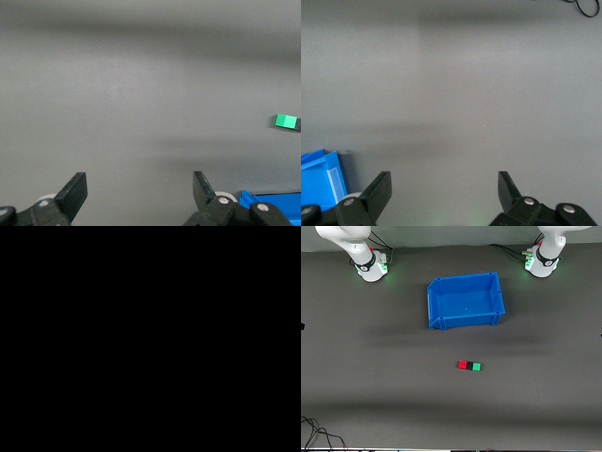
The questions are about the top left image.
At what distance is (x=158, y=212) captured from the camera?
598 millimetres

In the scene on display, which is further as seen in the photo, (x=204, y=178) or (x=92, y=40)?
(x=92, y=40)

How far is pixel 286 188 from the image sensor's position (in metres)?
0.591

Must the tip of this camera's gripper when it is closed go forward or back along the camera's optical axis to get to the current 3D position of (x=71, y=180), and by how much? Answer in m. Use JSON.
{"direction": "back", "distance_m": 0.029}

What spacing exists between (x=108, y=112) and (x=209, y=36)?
0.391 metres

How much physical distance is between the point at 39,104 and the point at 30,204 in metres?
0.330

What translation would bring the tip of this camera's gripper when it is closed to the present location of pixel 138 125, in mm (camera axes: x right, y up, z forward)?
(-34, 31, 414)

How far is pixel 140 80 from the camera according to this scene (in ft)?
1.864

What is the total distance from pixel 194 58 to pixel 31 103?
1.746 ft

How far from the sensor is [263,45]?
1.834ft

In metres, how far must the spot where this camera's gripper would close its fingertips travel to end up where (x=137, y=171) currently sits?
0.442

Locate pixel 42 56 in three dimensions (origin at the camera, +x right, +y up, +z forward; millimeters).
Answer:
(-339, 181, 560)

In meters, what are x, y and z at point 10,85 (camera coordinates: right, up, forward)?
(-0.442, 0.091, 0.566)

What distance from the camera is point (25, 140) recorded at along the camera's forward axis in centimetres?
58.0

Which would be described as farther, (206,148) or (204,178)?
(206,148)

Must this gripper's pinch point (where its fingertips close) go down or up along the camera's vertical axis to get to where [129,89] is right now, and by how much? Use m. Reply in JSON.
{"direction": "up", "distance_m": 0.143}

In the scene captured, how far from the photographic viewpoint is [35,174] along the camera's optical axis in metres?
0.589

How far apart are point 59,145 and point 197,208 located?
0.492m

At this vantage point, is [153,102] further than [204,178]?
Yes

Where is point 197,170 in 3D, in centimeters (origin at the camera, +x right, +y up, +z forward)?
(14.5, -17.8, 58.8)

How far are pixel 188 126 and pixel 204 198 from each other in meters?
0.467

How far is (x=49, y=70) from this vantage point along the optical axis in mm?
564

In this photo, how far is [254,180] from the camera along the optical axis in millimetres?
590

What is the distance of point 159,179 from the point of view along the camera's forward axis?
59.0cm

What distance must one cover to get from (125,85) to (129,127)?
0.438 ft
